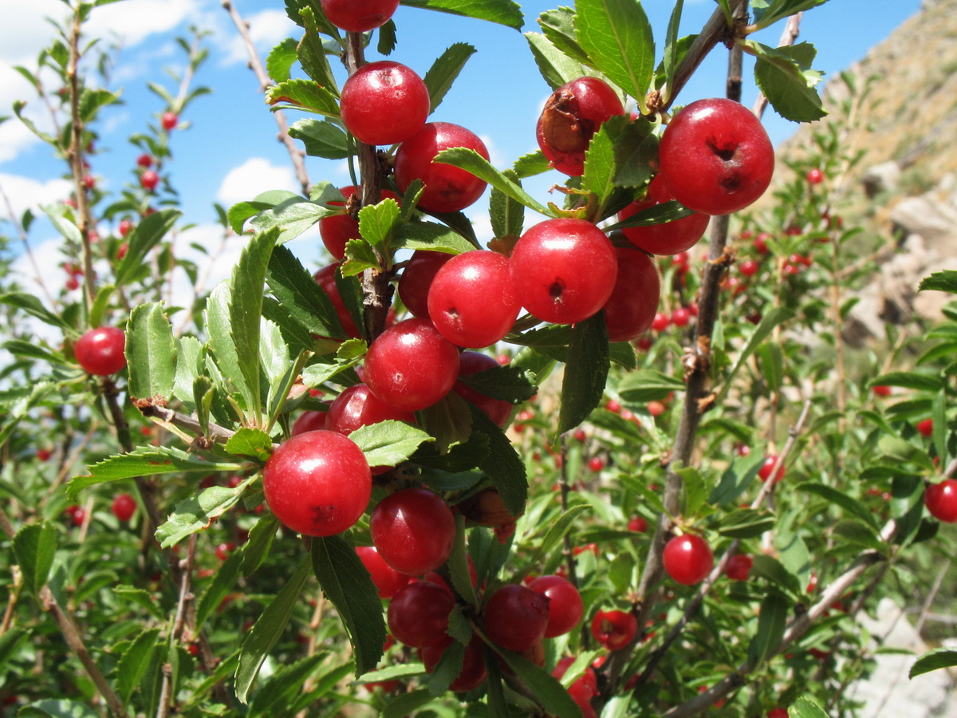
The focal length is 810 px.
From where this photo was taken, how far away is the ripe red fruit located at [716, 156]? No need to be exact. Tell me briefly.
0.08 m from the camera.

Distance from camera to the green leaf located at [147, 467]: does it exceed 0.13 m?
No.

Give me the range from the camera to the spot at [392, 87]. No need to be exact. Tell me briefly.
About 0.09 m.

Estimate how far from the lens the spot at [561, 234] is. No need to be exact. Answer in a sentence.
It's roughly 0.08 m from the lens.

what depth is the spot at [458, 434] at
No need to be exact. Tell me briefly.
Somewhere near 0.10 m.

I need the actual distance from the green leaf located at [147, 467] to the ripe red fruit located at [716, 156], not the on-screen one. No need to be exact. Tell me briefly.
About 0.07 m.

